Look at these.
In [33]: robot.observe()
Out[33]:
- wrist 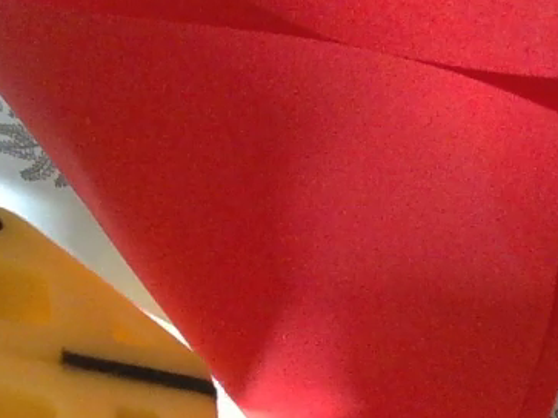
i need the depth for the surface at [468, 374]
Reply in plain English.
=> Along the camera's viewing axis, the surface at [468, 374] is 67 millimeters out.
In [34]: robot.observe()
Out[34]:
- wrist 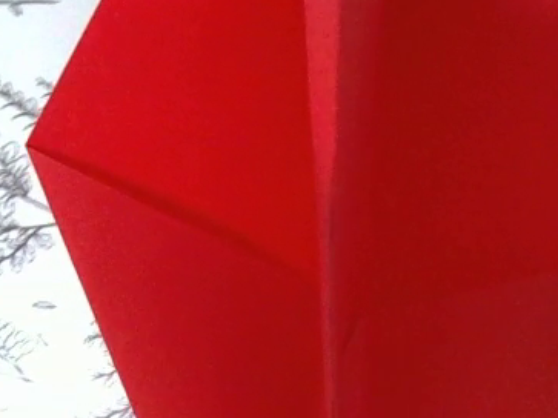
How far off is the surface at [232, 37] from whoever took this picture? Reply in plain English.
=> The distance between the lens and the surface at [232, 37] is 85 millimeters.
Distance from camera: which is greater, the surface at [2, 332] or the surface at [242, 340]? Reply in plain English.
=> When the surface at [2, 332] and the surface at [242, 340] are compared by camera distance, the farther is the surface at [2, 332].
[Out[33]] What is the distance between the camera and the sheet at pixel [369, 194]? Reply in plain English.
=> The sheet at pixel [369, 194] has a depth from the camera of 67 millimeters.
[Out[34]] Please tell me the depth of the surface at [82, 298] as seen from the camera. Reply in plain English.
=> The depth of the surface at [82, 298] is 139 millimeters.
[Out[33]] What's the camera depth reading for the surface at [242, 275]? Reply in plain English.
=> Along the camera's viewing axis, the surface at [242, 275] is 82 millimeters out.
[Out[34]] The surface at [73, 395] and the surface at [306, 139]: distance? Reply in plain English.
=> Between the surface at [73, 395] and the surface at [306, 139], the distance is 95 millimeters.
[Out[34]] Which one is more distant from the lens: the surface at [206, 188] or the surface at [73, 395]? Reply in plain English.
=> Of the surface at [206, 188] and the surface at [73, 395], the one with the larger depth is the surface at [73, 395].
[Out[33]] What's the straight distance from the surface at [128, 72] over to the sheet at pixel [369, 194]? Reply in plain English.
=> The real-world distance between the surface at [128, 72] and the sheet at pixel [369, 194] is approximately 37 millimeters.
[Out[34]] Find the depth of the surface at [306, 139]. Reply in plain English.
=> By my estimate, the surface at [306, 139] is 81 millimeters from the camera.
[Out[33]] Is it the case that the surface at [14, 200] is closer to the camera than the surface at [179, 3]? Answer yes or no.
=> No
